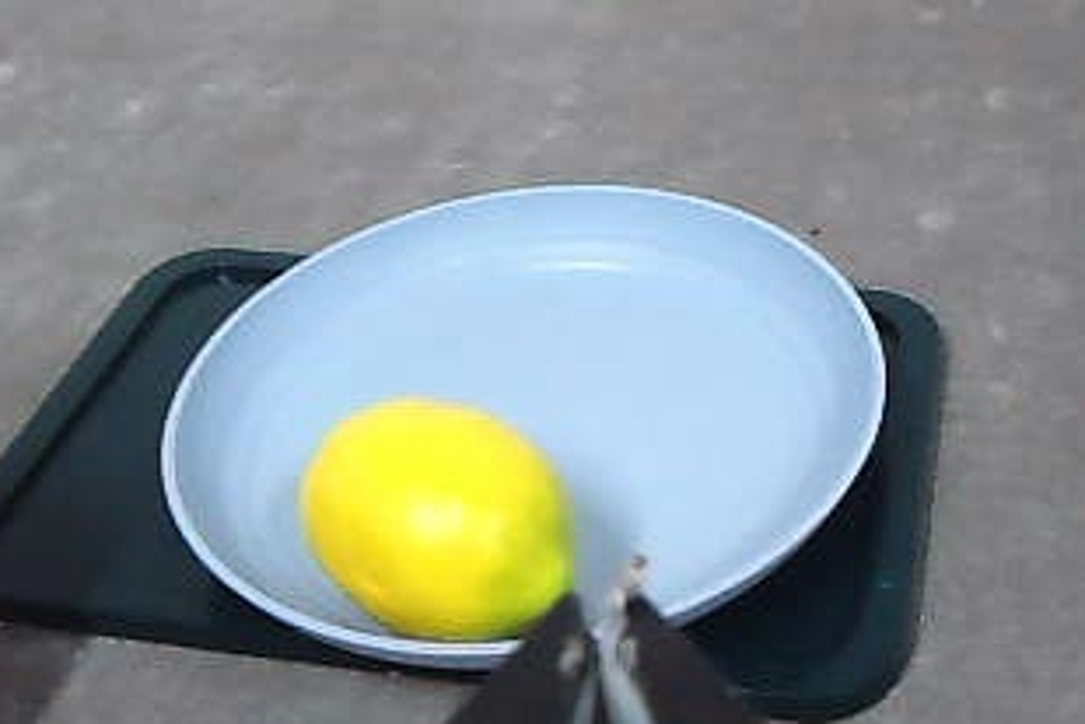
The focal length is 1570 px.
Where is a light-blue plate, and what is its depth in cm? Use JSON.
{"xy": [670, 344], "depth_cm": 47.8}
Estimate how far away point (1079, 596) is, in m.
0.401
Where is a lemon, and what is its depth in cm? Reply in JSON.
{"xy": [439, 512], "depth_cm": 36.6}
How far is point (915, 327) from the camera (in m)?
0.483
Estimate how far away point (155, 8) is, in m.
0.733
